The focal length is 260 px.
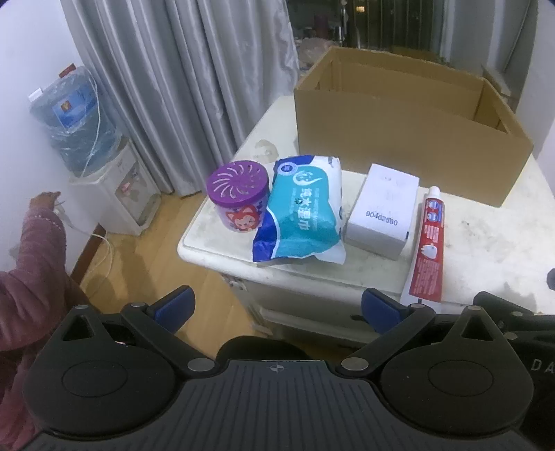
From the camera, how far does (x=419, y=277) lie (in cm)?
20.6

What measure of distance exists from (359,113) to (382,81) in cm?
21.4

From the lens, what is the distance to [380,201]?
23.2 cm

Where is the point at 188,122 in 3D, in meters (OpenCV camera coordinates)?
(-0.281, -0.310, 0.703)

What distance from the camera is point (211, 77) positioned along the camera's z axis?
578 millimetres

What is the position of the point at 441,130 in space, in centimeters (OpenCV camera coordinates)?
(15.5, -9.1, 20.2)

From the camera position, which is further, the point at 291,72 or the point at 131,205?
the point at 131,205

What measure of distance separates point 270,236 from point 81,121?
2.803 feet

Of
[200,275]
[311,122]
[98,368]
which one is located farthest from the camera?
[200,275]

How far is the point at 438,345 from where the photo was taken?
2.32 inches

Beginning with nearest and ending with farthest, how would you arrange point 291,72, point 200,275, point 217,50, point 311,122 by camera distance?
point 311,122
point 217,50
point 291,72
point 200,275

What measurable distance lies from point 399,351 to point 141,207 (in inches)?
45.82

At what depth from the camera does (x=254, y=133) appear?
1.308 ft

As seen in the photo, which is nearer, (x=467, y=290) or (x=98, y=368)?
(x=98, y=368)

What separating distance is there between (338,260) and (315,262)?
1.68 inches

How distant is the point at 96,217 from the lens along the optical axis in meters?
0.96

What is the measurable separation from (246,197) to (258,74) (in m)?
0.58

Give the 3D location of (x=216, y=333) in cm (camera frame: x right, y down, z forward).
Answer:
(-20.6, 34.7, 75.3)

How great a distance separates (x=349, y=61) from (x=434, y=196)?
0.893 ft

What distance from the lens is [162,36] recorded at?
475mm

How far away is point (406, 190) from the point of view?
237mm

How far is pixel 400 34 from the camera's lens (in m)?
1.61

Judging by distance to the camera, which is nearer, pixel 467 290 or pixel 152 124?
pixel 467 290
